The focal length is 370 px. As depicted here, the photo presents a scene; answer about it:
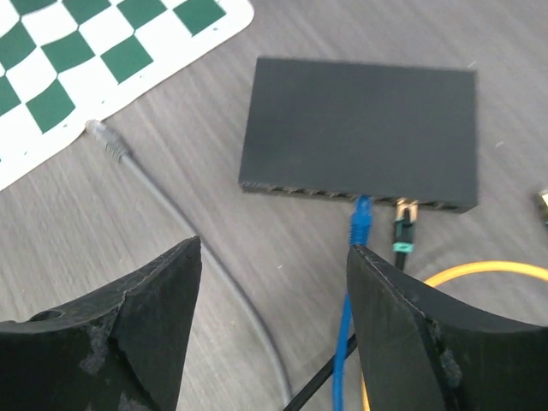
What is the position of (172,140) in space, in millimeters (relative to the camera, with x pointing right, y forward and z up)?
(-80, 292, 51)

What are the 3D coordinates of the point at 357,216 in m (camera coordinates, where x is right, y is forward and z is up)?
(0.056, 0.248, -0.007)

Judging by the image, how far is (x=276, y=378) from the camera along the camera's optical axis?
24.2 centimetres

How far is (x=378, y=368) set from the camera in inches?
3.90

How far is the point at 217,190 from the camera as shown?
278 millimetres

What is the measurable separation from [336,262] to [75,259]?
19.0cm

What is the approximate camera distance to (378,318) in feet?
0.324

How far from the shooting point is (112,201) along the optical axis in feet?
0.925

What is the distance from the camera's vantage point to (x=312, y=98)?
0.866ft

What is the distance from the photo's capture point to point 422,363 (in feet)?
0.227

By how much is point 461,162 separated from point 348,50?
130mm

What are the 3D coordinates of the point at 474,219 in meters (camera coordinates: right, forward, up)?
(0.142, 0.259, -0.010)

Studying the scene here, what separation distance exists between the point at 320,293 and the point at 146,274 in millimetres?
170

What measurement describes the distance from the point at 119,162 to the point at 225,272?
0.123 metres

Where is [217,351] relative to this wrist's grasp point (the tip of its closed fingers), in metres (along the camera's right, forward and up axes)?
(-0.036, 0.100, -0.081)

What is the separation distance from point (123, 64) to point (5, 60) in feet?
0.354

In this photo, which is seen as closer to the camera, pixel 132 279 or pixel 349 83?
pixel 132 279

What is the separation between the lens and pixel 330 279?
256 millimetres

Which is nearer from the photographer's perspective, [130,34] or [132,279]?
[132,279]

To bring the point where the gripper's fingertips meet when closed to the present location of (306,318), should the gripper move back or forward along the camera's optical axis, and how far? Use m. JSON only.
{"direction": "forward", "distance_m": 0.101}

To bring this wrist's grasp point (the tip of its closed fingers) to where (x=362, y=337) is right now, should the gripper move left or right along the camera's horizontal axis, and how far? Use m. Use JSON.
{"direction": "right", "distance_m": 0.030}

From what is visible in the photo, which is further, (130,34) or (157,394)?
(130,34)

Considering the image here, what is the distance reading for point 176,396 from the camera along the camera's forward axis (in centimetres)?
11.8

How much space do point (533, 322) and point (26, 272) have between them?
1.169 feet

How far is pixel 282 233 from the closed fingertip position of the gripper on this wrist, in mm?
117

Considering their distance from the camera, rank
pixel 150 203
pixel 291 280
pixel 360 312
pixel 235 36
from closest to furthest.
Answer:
pixel 360 312, pixel 291 280, pixel 150 203, pixel 235 36

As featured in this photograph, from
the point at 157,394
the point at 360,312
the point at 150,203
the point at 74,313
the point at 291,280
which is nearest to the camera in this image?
the point at 74,313
